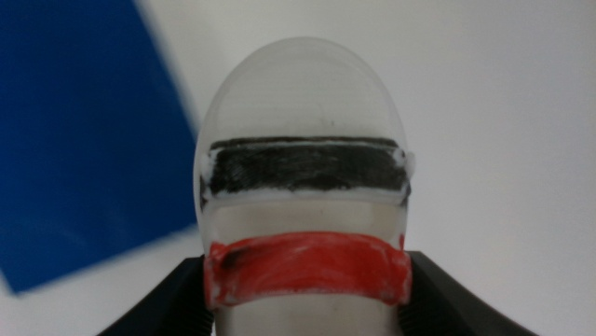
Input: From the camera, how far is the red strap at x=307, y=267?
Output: 8.1 centimetres
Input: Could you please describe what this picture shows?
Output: A clear, round-ended piece with a black band and a red band around it is seen close up, with dark parts beside its base, over a plain pale grey surface with a blurry, straight-edged blue object at the left.
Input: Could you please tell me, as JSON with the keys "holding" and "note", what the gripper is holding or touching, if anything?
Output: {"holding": "unclear", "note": "A clear, round-ended piece with black and red bands is in front of the camera, but it may be part of the gripper itself; nothing else is seen to be held or touched."}
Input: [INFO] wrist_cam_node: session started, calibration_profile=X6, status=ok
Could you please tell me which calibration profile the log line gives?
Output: Calibration profile X6.
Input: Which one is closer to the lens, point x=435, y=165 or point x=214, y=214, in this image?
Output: Point x=214, y=214
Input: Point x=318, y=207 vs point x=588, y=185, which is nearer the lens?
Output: Point x=318, y=207
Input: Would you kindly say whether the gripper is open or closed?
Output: I can't tell from this view whether it is open or closed.
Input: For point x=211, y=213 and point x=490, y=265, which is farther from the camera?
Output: Point x=490, y=265
